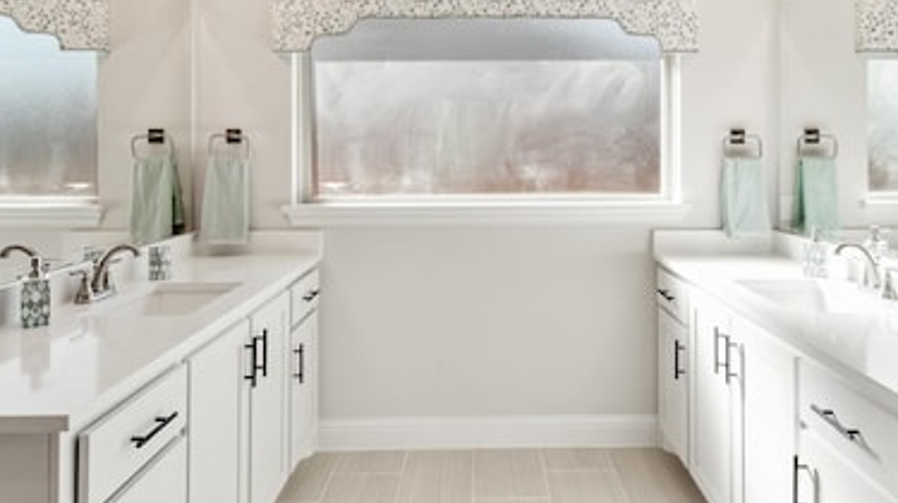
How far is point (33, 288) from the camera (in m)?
2.117
